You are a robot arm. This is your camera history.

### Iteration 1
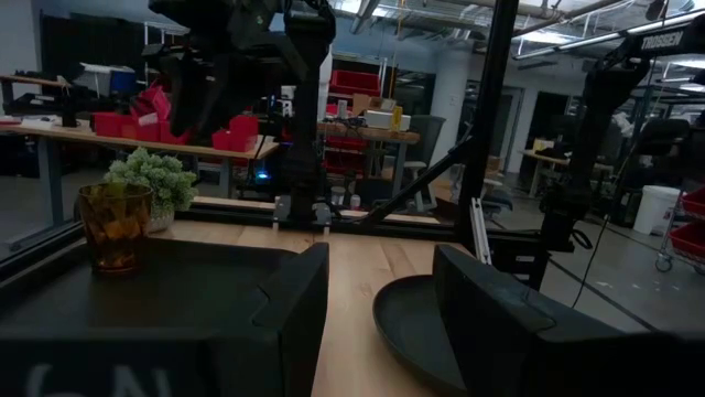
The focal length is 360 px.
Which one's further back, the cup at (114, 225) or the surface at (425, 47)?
surface at (425, 47)

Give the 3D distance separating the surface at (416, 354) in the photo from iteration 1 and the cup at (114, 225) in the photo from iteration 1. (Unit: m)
0.44


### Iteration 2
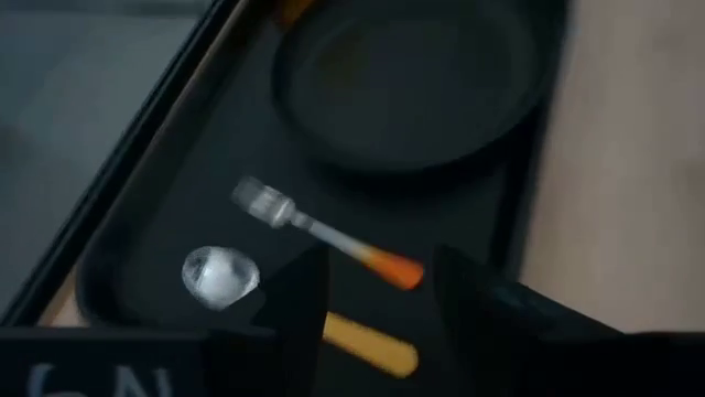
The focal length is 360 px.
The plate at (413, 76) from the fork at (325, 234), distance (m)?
0.18

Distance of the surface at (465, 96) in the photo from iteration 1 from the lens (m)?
5.49

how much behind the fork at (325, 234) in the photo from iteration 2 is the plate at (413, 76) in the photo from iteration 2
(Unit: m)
0.05

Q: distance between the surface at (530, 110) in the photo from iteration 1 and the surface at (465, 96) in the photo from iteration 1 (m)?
1.02

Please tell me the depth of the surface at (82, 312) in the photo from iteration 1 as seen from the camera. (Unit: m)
0.42

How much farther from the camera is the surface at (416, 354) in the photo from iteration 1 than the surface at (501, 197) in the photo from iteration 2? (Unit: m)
0.14

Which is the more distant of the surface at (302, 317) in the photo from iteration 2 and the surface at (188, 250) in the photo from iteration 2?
surface at (188, 250) in the photo from iteration 2

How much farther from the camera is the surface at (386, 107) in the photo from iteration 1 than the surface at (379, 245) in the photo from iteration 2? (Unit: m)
2.55

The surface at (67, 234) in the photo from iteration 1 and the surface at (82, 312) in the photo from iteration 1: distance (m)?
0.22

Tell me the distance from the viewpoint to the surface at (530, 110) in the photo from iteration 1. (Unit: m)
5.44

